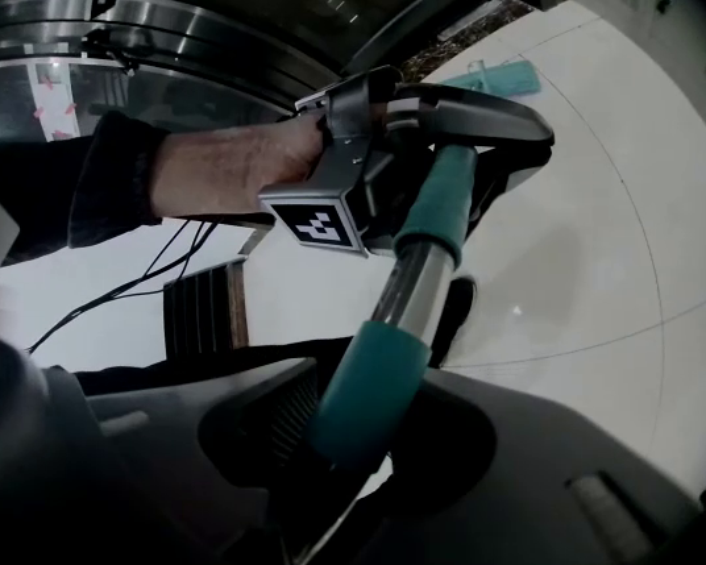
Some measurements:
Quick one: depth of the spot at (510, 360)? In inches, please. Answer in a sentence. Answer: From the lens, the spot at (510, 360) is about 15.9 in away.
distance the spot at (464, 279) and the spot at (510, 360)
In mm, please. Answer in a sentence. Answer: Taking depth into account, the spot at (464, 279) and the spot at (510, 360) are 232 mm apart.
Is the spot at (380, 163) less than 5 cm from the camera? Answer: no
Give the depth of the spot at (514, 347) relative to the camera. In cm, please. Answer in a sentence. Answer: The spot at (514, 347) is at a depth of 40.0 cm.
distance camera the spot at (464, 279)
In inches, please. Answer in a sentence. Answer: The camera is separated from the spot at (464, 279) by 19.2 in.
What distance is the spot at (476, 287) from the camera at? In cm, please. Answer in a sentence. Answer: From the lens, the spot at (476, 287) is about 47.1 cm away.
